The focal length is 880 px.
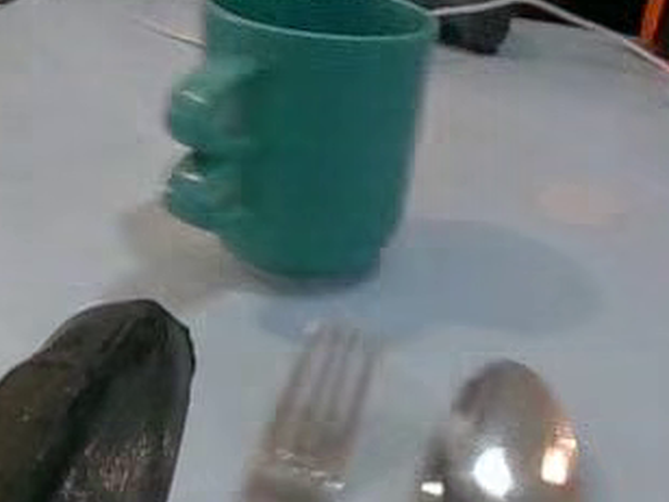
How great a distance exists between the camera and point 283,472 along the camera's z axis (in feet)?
0.748

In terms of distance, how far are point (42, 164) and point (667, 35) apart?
450 mm

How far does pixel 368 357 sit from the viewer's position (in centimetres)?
27.9

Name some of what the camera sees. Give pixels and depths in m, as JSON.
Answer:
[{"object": "mug", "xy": [318, 122], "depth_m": 0.271}, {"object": "spoon", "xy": [500, 472], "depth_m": 0.215}, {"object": "fork", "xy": [272, 490], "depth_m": 0.222}]

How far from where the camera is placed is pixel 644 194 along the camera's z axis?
42.2 cm

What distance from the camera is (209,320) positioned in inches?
11.33

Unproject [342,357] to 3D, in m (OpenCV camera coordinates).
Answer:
(0.003, 0.034, 0.277)

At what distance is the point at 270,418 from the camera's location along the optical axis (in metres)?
0.247

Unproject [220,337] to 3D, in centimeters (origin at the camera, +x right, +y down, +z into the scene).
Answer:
(-3.6, 2.8, 28.0)

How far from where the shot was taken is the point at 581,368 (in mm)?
284

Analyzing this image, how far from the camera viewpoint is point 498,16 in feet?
1.973

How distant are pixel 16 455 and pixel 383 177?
229 millimetres

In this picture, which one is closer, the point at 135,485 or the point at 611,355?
the point at 135,485

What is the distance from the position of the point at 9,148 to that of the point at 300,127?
176 mm

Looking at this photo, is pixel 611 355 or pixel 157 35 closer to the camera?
pixel 611 355

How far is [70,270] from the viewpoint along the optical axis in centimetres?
30.7

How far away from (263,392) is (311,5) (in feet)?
0.474

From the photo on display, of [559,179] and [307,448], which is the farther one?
[559,179]
